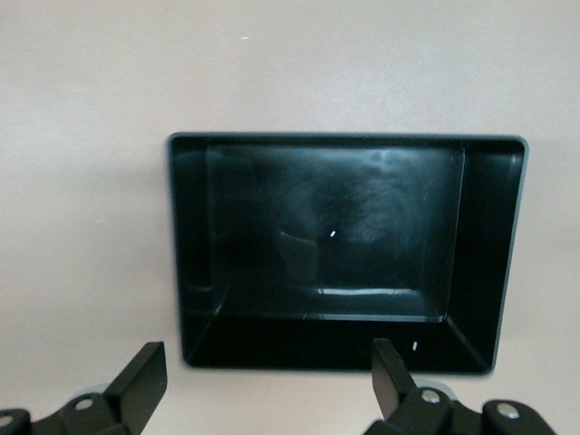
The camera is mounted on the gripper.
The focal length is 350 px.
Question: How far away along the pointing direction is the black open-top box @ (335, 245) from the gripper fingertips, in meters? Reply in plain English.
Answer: 0.273 metres.

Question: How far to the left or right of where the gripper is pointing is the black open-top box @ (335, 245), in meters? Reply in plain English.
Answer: Just about 0.067 metres right.

